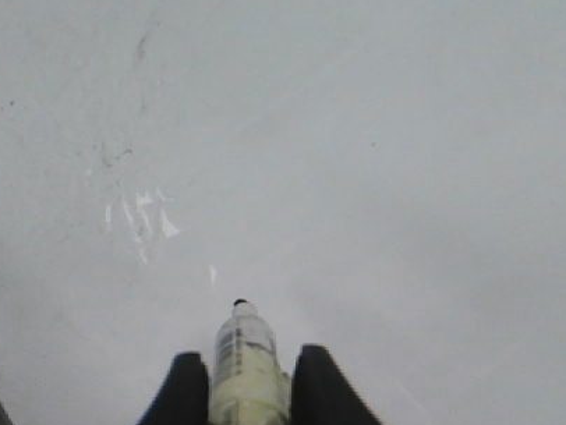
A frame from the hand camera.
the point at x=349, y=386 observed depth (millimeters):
100
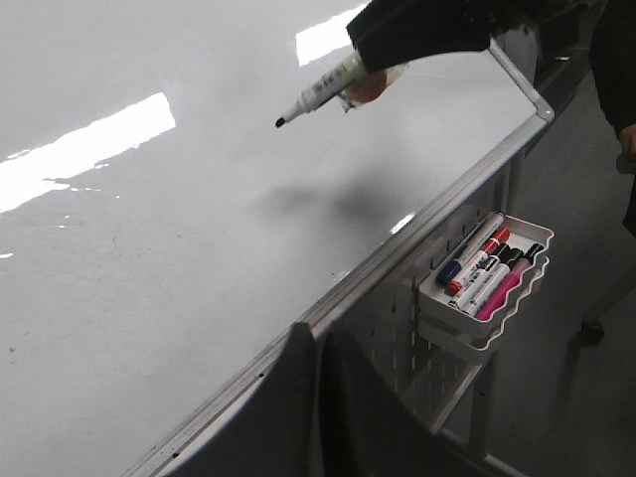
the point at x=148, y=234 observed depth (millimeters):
303
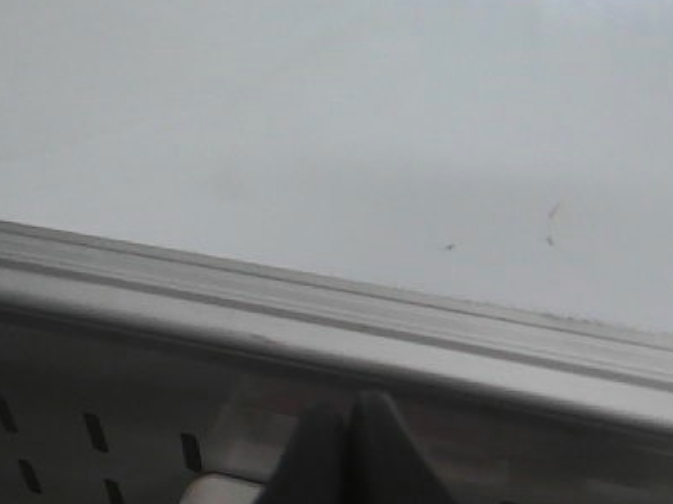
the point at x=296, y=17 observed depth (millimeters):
206
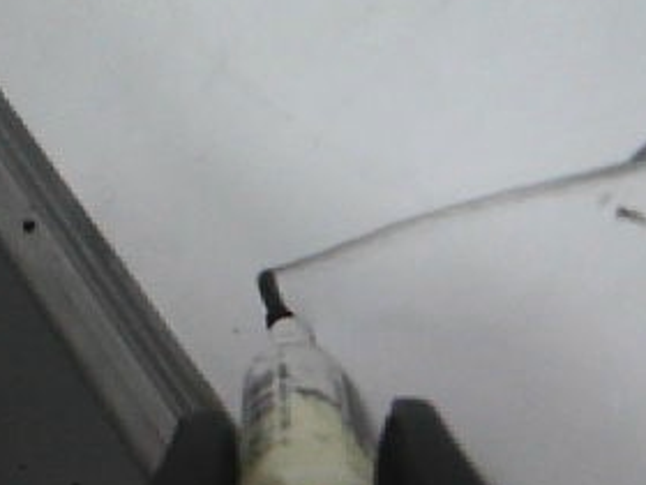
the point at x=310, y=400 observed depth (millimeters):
170
